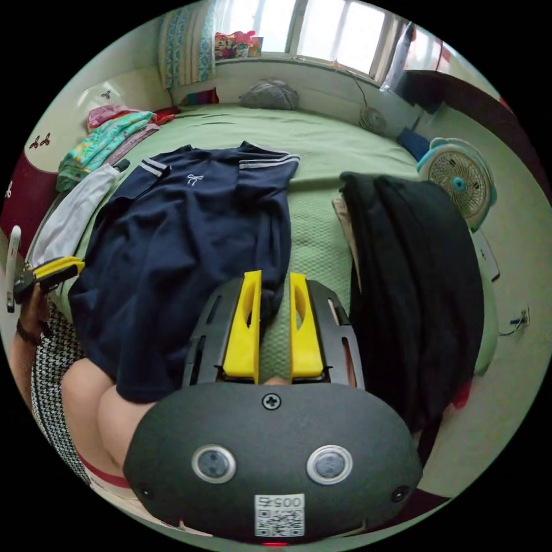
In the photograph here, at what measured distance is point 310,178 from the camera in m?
0.276

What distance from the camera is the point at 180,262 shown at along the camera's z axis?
204 mm

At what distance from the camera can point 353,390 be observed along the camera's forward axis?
0.046m

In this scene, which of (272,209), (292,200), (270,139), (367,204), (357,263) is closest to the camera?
(367,204)

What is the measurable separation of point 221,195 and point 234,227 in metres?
0.076

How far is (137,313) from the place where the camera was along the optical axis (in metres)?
0.155

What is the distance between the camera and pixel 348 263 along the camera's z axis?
8.90 inches

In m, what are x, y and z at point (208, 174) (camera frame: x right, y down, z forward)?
(-0.150, -0.229, 0.287)

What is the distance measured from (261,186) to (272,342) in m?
0.239

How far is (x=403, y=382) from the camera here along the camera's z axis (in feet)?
0.293

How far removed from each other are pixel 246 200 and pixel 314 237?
0.415ft

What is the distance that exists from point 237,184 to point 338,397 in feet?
1.003

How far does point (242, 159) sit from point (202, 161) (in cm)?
10.0

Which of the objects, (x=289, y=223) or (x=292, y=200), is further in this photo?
(x=292, y=200)

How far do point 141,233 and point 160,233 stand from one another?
0.149 ft

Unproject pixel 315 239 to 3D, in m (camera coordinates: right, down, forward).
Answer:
(0.059, -0.062, 0.238)

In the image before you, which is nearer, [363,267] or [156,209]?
[363,267]

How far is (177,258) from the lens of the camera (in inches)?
8.10

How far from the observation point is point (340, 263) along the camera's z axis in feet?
0.736

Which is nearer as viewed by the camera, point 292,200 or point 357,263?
point 357,263

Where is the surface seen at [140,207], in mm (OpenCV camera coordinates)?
(-274, -144, 232)

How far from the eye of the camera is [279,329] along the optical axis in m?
0.183

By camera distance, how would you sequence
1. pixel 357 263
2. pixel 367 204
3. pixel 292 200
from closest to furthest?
pixel 367 204, pixel 357 263, pixel 292 200
